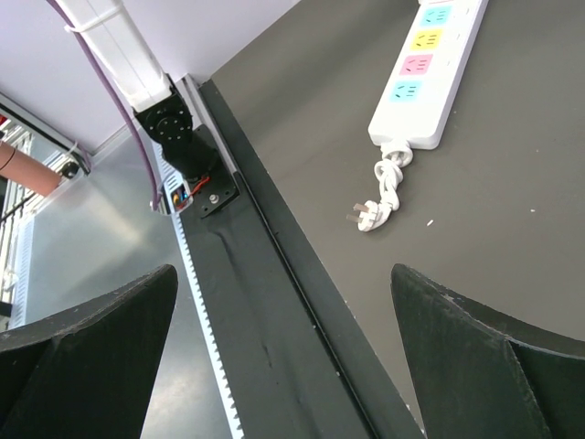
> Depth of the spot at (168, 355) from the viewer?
17.4 inches.
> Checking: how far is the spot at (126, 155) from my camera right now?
28.7 inches.
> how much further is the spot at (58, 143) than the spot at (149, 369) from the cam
24.6 inches.
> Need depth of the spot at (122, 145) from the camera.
29.9 inches.
